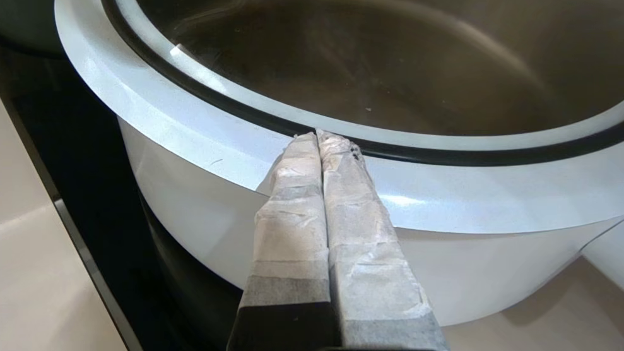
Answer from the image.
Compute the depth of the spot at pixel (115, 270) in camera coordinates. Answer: 0.214 metres
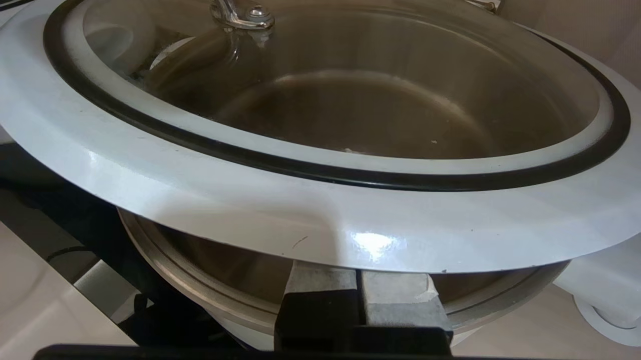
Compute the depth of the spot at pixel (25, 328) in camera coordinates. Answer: 0.255 metres
